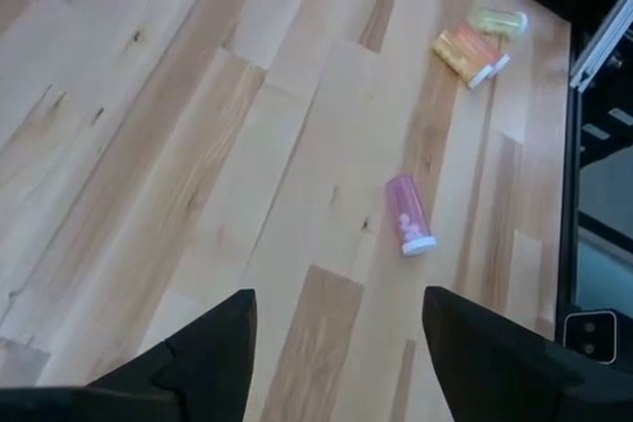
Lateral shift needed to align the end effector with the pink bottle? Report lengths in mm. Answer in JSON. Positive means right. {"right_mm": 80}
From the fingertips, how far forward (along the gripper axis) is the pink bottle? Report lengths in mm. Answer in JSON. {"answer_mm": 207}
